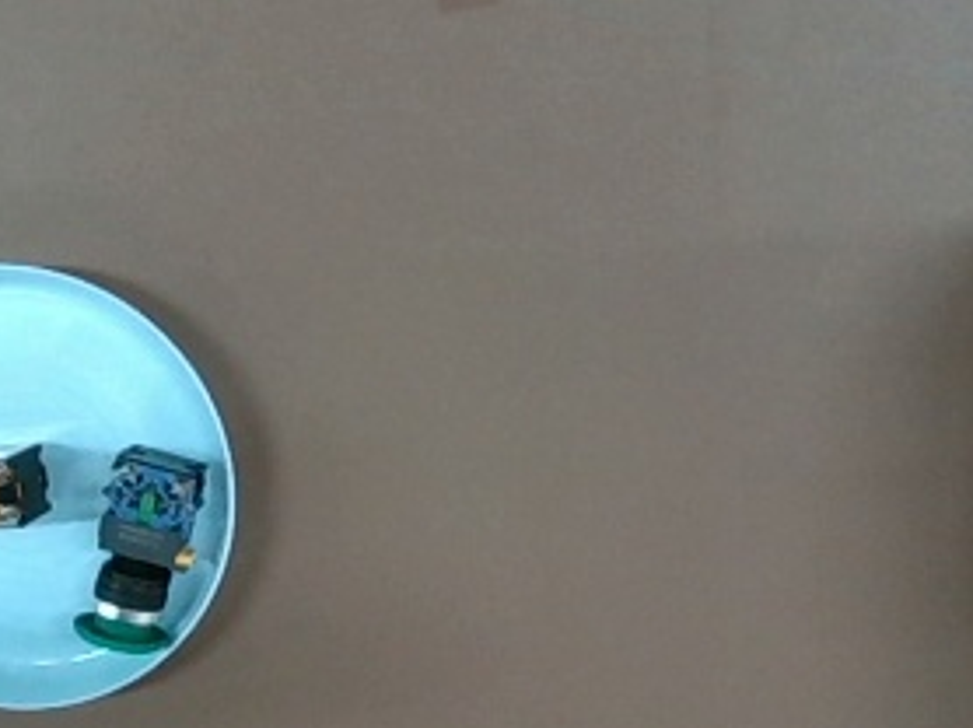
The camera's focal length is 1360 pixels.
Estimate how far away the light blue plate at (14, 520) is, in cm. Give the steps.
Actual size ≈ 18.3 cm
Endpoints: (14, 267), (14, 708)
Apparent size = 708 − 267 = 441 px
Depth = focal length × actual size ÷ apparent size = 1360 × 18.3 ÷ 441 = 56.4 cm
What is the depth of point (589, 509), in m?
0.553
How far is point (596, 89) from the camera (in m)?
0.527
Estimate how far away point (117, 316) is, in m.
0.546
